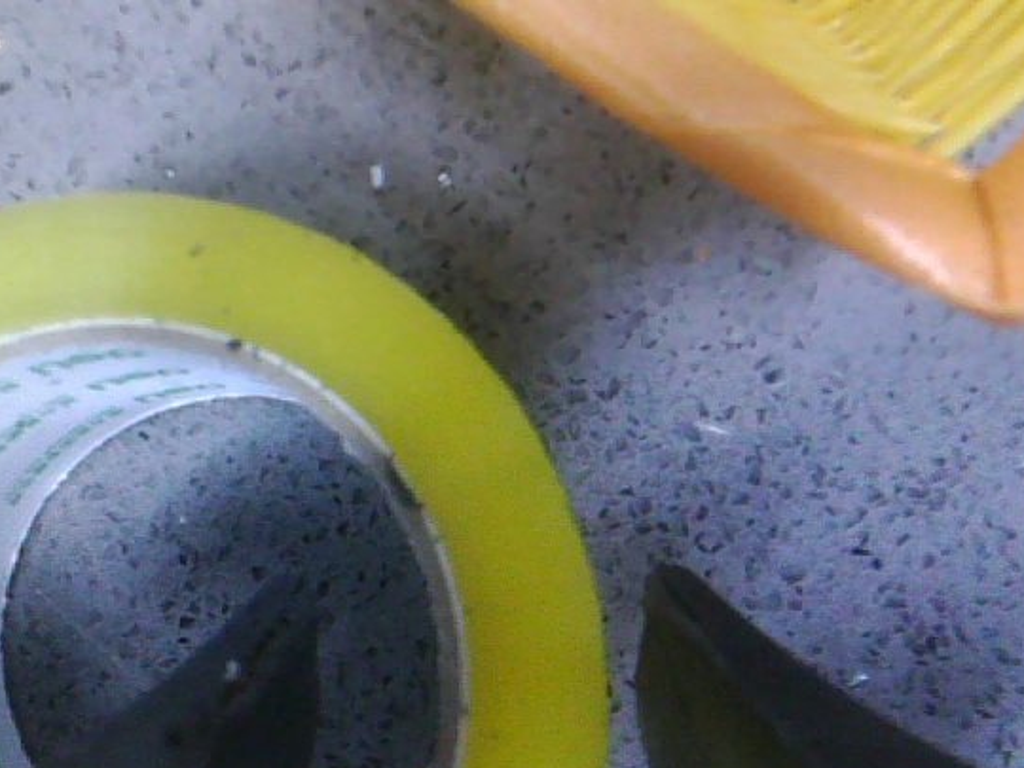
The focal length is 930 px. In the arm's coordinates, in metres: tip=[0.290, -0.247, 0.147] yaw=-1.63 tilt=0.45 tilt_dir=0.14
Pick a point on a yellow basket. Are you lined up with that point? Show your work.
Yellow basket: pixel (837, 109)
Spot straight below the gripper: (466, 682)
Gap right in the image ≈ 0.035 m
Gap up in the image ≈ 0.059 m
Image right, in the arm's axes = (cos(yaw), sin(yaw)) = (cos(-1.63), sin(-1.63)) = (-0.059, -0.998)
Image up, in the arm's axes = (-sin(yaw), cos(yaw)) = (0.998, -0.059)
Move = gap right × image right + gap up × image up = 0.035 × (-0.059, -0.998) + 0.059 × (0.998, -0.059) = (0.057, -0.038) m
Target = tip + move = (0.290, -0.247) + (0.057, -0.038) = (0.347, -0.285) m
Distance to move = √(0.057² + (-0.038)²) = 0.069 m
Lined up (within 0.02 m)? 0.069 ≥ 0.02, so no
